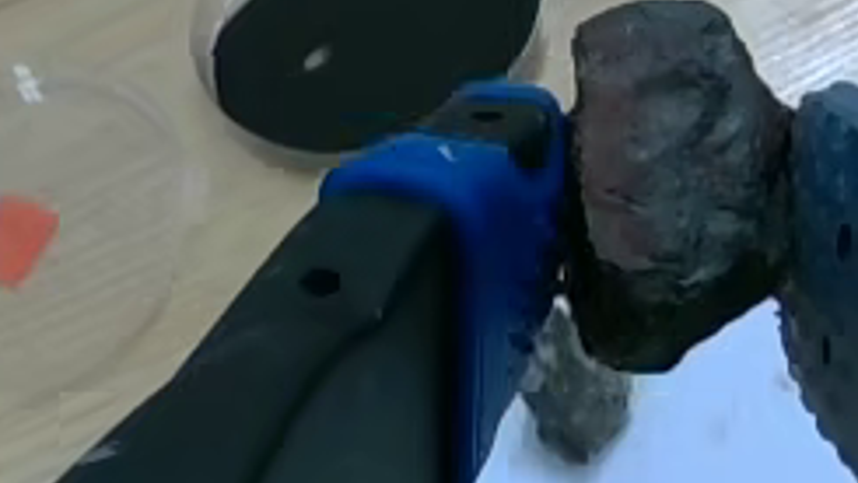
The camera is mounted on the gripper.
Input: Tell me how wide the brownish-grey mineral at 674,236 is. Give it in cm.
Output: About 2.0 cm
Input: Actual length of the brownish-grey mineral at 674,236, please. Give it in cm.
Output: About 3.3 cm
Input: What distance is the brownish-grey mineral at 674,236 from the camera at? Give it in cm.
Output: About 12.2 cm
